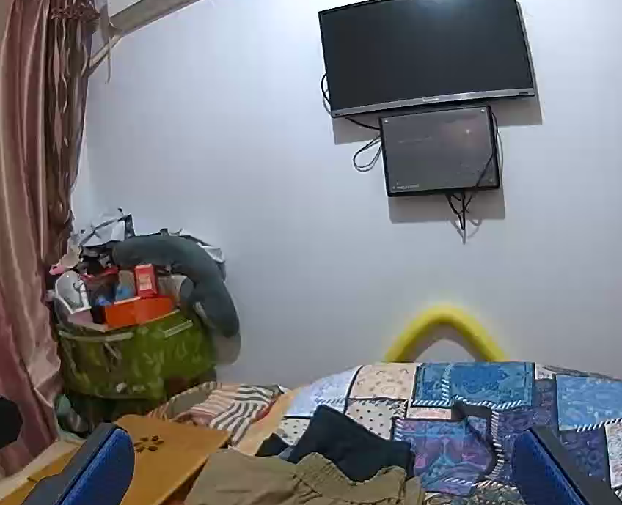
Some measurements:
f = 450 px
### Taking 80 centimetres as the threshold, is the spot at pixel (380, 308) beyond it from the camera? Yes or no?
yes

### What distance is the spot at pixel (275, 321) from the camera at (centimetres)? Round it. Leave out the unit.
187

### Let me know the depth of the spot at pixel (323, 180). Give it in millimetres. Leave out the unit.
1717

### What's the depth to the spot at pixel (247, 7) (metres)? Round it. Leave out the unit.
1.75

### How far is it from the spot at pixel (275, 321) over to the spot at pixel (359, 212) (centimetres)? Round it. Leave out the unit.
57

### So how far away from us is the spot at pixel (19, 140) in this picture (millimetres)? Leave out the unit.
1752

